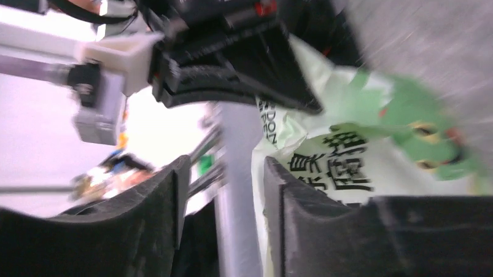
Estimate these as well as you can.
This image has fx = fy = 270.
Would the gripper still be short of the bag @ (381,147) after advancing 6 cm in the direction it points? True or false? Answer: false
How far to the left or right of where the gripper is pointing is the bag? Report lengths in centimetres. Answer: 11.1 cm right
